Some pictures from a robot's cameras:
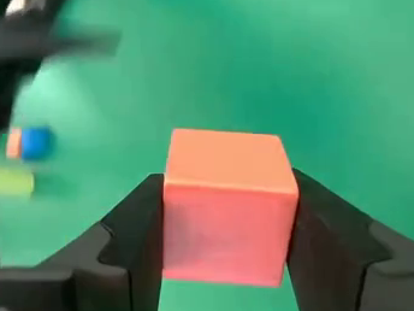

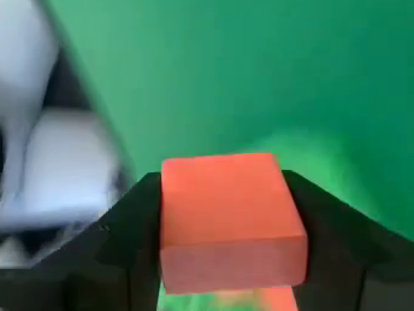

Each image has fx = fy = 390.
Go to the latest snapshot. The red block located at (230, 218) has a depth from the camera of 8 centimetres.
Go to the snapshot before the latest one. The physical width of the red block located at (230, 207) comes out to 3 centimetres.
